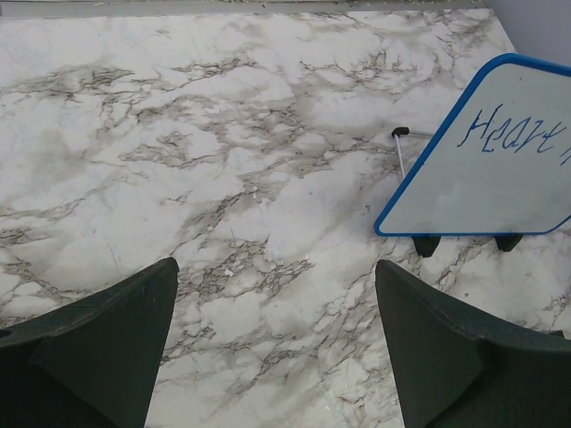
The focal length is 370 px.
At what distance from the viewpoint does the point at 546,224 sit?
1.566 ft

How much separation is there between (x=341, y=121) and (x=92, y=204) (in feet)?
0.985

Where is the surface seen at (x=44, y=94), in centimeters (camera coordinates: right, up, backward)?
(-22.9, 11.3, -35.0)

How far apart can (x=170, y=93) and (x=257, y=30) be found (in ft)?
0.506

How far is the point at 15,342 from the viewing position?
0.222ft

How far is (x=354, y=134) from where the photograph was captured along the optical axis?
465mm

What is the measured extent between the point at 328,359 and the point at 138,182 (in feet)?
0.836

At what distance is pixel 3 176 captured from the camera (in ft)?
1.035

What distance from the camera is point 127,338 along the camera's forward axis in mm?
105

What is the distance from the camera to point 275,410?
0.328 meters

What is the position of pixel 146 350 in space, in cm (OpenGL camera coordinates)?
(-4.5, -4.4, -11.8)

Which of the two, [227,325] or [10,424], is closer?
[10,424]

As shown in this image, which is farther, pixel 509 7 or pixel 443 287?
pixel 509 7

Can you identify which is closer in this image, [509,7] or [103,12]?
[103,12]

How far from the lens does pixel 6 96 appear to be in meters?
0.338

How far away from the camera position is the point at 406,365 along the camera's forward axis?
4.31 inches

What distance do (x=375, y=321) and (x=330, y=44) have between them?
36.9cm

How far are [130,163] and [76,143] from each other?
5.0cm

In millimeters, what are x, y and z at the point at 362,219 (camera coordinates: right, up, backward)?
(90, -7, -429)

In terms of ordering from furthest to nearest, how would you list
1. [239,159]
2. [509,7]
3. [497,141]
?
[509,7], [239,159], [497,141]

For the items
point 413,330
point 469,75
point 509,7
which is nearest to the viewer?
point 413,330

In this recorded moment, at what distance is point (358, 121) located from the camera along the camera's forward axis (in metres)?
0.475

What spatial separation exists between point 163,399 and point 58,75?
0.319 metres
